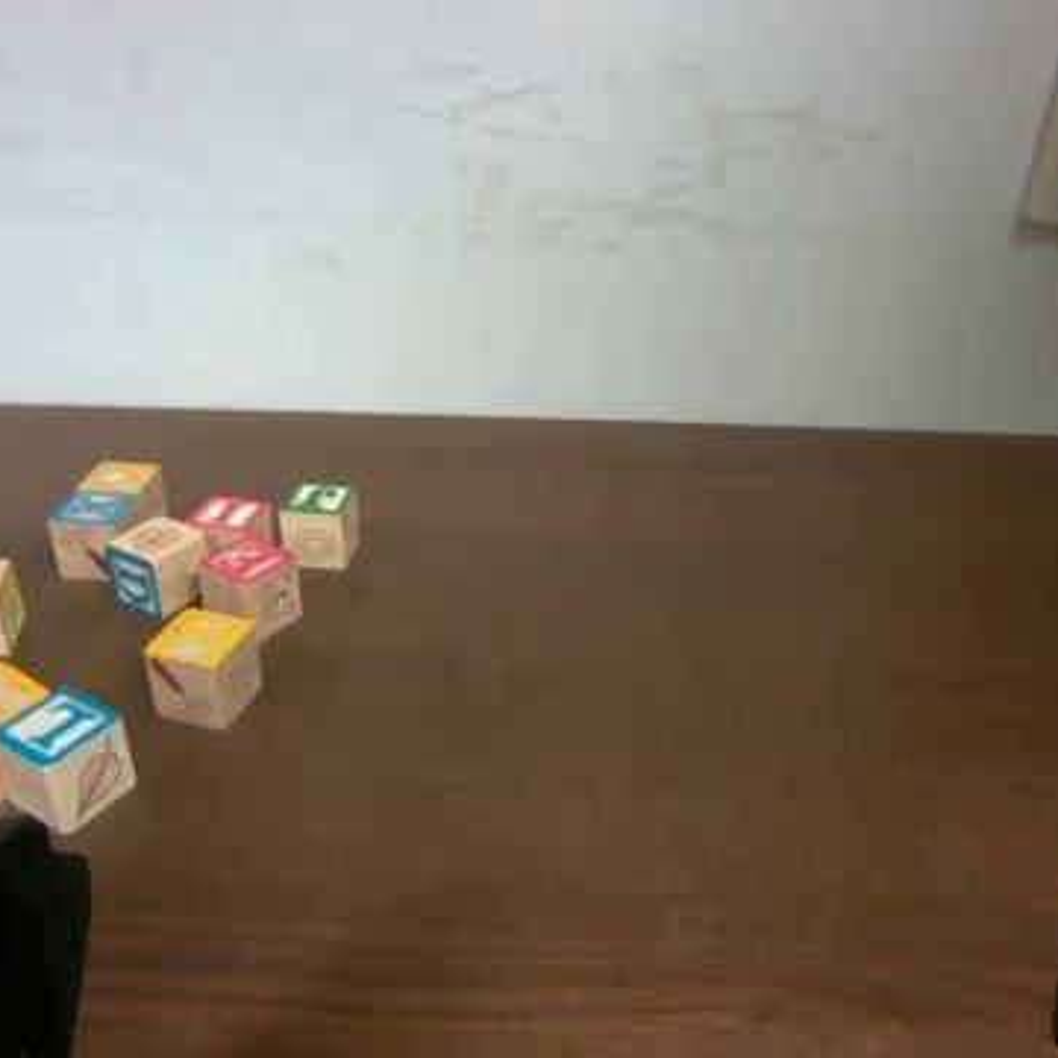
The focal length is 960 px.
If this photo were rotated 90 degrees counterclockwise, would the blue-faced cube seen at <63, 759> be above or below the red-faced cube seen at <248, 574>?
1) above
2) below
2

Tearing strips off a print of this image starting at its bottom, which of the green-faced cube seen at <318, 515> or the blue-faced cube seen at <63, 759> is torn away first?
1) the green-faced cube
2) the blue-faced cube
2

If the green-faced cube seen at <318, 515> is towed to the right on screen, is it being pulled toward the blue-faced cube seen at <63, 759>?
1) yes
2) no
2

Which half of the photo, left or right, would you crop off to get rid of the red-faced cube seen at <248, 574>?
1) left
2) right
1

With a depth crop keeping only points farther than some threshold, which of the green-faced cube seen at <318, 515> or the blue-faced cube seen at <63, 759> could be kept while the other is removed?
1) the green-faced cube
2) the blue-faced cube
1

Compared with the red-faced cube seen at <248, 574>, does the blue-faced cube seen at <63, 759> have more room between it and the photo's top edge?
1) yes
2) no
1

